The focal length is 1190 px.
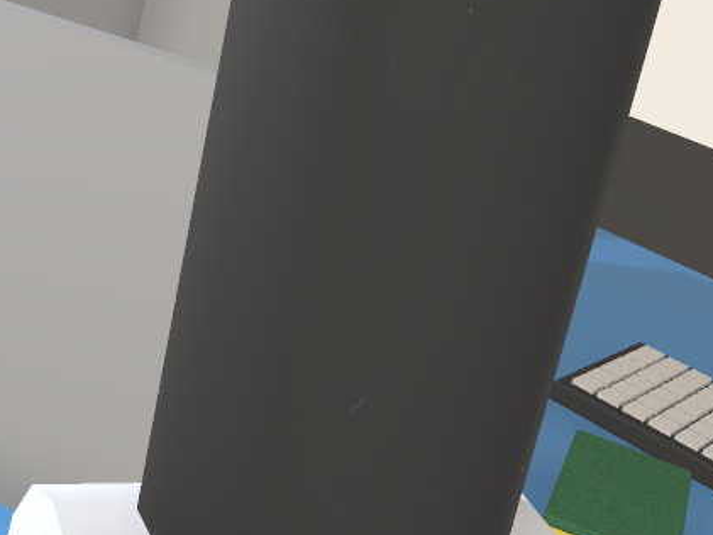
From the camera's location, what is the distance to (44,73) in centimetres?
47.4

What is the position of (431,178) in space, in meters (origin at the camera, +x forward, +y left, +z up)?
(0.208, -0.013, 0.016)

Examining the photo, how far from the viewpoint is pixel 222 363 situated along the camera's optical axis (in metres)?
0.231

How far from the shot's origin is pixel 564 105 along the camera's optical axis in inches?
8.31

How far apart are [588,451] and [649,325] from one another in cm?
30.5

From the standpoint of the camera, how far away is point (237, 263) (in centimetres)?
22.6

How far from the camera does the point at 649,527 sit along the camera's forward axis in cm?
60.6

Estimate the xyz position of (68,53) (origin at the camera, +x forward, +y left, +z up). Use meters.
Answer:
(0.469, 0.113, 0.084)

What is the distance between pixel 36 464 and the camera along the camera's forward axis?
1.748ft

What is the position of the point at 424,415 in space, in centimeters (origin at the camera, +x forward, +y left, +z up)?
(22.5, -1.3, -2.8)

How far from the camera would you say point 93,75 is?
1.537 feet

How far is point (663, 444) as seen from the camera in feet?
2.403

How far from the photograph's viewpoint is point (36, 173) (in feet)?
1.603
